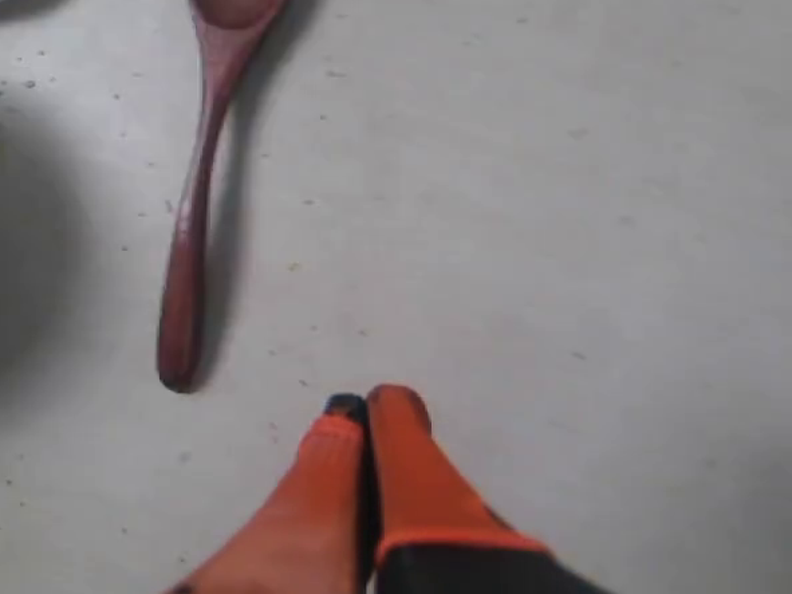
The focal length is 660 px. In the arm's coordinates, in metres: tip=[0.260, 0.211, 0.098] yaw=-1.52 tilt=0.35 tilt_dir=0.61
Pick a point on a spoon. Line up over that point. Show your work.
Spoon: at (236, 4)
Spot straight below the gripper: (421, 345)
Error right in the picture: about -0.067 m
Error up in the picture: about 0.118 m
Picture right, in the arm's axes = (cos(yaw), sin(yaw)) = (cos(-1.52), sin(-1.52)) = (0.051, -0.999)
Picture up, in the arm's axes = (-sin(yaw), cos(yaw)) = (0.999, 0.051)
Move = error right * picture right + error up * picture up = -0.067 * (0.051, -0.999) + 0.118 * (0.999, 0.051) = (0.114, 0.073) m
New position = tip + move = (0.260, 0.211) + (0.114, 0.073) = (0.374, 0.284) m
Distance to move = sqrt(0.114^2 + 0.073^2) = 0.135 m
Lined up before moving (within 0.02 m)? 0.135 >= 0.02, so no
